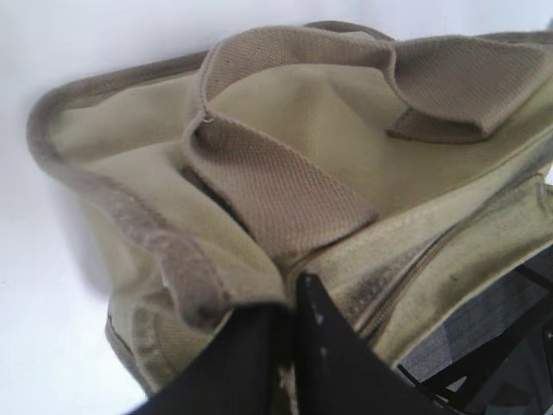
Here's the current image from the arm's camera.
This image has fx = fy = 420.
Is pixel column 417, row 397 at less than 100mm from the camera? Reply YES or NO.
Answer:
YES.
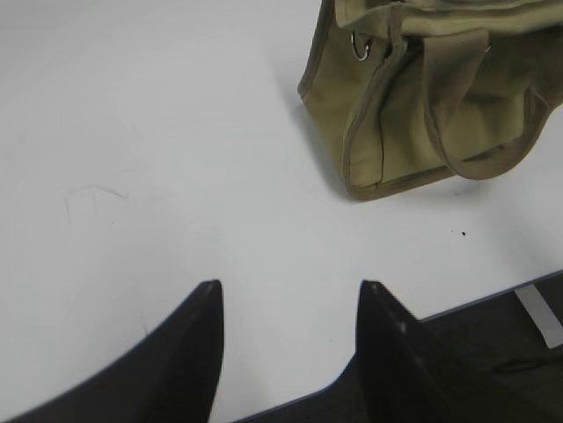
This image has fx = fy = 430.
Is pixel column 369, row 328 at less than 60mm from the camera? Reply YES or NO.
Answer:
NO.
